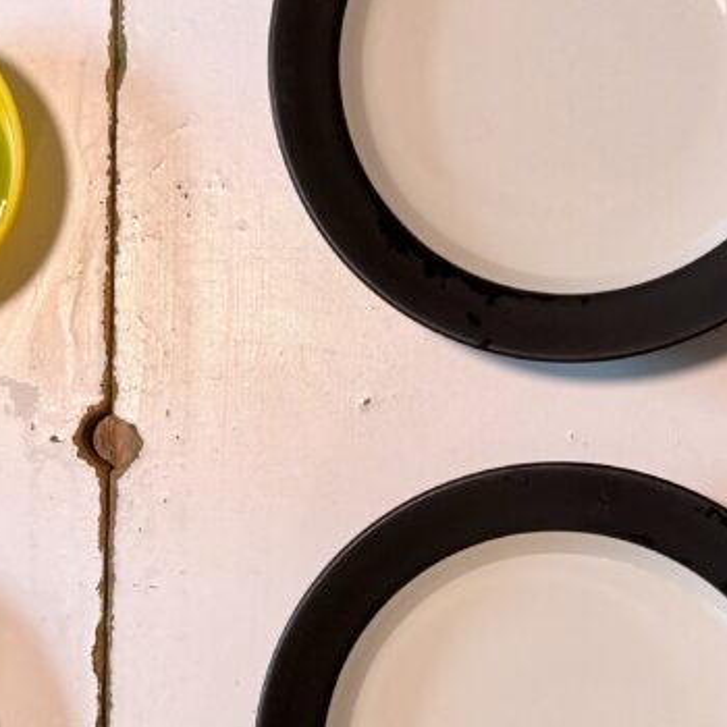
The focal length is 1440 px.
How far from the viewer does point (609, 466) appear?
30.3 inches

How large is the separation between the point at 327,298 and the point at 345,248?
0.06m

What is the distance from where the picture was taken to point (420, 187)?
79 cm

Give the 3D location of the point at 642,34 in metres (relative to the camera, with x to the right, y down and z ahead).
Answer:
(0.15, -0.17, 0.80)

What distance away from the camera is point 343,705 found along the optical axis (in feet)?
2.50

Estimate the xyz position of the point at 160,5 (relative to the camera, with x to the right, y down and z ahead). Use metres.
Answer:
(-0.12, -0.21, 0.83)

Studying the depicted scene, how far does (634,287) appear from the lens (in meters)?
0.77

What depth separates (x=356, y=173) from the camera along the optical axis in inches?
30.3

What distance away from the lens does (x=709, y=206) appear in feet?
2.58

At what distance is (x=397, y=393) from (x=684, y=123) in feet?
0.68

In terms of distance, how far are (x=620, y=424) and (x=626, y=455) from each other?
0.02 metres

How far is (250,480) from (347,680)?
0.13m

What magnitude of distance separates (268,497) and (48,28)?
301 mm

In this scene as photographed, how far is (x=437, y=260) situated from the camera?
2.53 feet

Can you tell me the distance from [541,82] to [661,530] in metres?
0.25

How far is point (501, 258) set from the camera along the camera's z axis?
0.78 metres

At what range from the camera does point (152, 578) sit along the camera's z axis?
803mm

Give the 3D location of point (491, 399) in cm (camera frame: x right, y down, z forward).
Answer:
(7, 2, 81)
